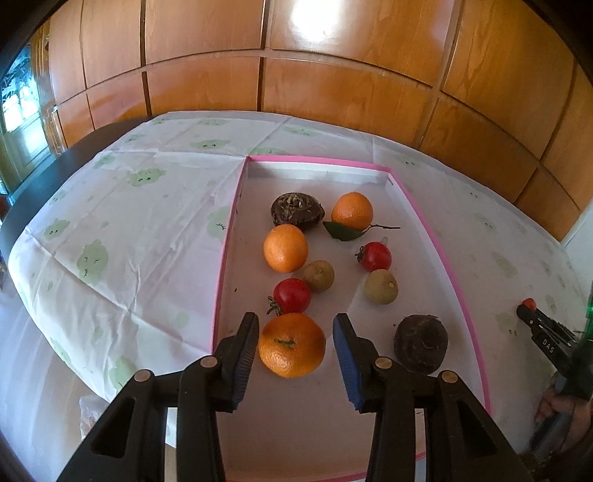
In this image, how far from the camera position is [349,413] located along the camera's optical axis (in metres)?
0.122

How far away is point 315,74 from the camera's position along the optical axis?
37.5 centimetres

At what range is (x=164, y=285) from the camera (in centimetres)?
16.8

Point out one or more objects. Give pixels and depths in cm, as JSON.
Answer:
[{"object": "tray", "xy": [454, 281], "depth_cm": 16.5}, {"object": "tomato", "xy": [292, 296], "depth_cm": 14.9}]

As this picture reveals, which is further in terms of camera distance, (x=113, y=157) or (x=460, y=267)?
(x=113, y=157)

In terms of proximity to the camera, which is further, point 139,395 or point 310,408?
point 310,408

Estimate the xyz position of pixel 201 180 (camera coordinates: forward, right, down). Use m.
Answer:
(0.263, -0.120, -0.100)

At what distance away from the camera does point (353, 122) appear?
0.445 m

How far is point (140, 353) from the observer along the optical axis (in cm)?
13.0

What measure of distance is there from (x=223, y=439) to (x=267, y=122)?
49.3cm

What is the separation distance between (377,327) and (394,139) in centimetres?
47.0

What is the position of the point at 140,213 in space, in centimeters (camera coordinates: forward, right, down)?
(22.0, -18.3, -5.4)

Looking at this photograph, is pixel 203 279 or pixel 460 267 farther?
pixel 460 267

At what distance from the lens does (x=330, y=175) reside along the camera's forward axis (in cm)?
27.4

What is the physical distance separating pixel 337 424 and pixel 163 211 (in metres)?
0.263

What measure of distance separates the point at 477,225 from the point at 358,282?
0.281m

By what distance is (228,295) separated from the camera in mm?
163

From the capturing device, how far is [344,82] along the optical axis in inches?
14.70
